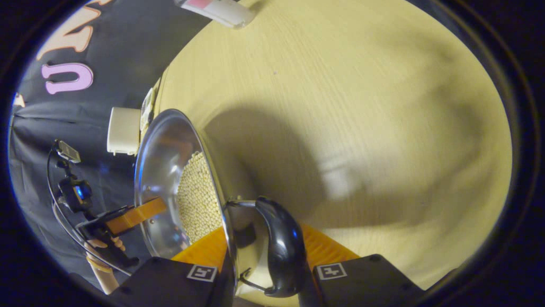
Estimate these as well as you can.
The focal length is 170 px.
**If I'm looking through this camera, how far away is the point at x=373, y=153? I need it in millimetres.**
I'd estimate 132 mm.

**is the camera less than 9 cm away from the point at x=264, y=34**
No

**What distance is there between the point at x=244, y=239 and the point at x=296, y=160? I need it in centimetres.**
Roughly 10.3 cm.

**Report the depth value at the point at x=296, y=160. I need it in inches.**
I'd say 6.9 in.

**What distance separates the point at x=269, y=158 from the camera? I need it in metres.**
Around 0.197 m.

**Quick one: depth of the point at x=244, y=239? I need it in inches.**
Approximately 4.2 in.

